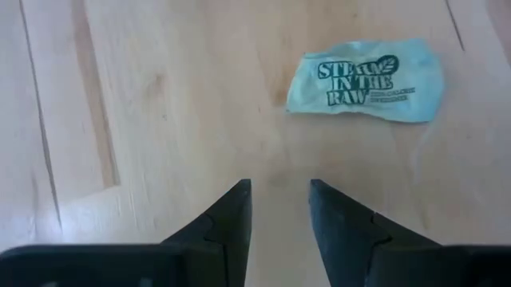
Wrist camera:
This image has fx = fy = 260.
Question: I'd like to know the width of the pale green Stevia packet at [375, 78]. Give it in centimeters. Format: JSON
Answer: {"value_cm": 2.9}

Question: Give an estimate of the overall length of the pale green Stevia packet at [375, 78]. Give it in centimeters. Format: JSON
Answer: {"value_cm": 5.5}

